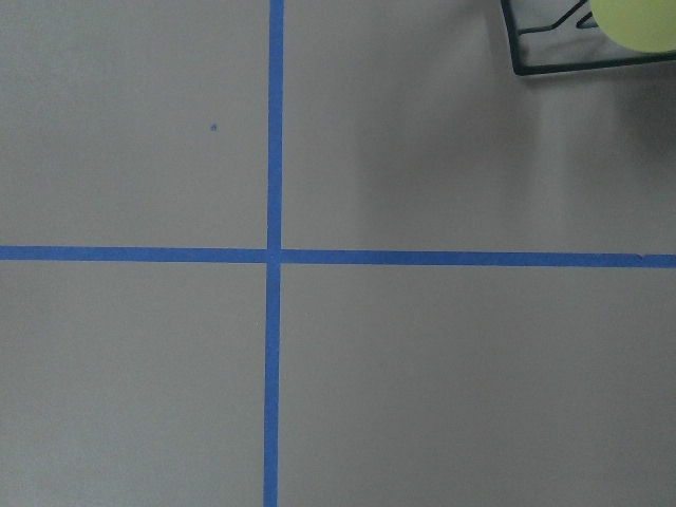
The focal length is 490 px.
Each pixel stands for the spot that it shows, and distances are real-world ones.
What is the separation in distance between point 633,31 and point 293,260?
248mm

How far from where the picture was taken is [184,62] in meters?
0.35

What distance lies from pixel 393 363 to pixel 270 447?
0.11 meters

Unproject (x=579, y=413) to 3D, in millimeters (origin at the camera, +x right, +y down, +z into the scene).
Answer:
(178, 116, 361)

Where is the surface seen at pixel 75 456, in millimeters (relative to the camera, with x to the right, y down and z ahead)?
(-190, 146, 354)

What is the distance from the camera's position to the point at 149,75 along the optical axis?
0.35 meters

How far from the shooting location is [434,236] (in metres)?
0.36

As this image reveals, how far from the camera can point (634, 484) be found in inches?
14.25

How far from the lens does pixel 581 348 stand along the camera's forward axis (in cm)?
36.0

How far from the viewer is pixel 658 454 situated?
0.36 metres

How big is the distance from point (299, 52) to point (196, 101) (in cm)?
8.2

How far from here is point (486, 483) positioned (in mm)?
360

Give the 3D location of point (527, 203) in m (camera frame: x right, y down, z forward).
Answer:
(0.138, -0.038, 0.358)

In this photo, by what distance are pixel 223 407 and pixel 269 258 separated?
0.371ft

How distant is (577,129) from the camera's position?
1.174ft

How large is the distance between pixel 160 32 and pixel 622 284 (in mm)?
383

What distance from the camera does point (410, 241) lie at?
0.36 metres

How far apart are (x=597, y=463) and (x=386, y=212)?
242 mm
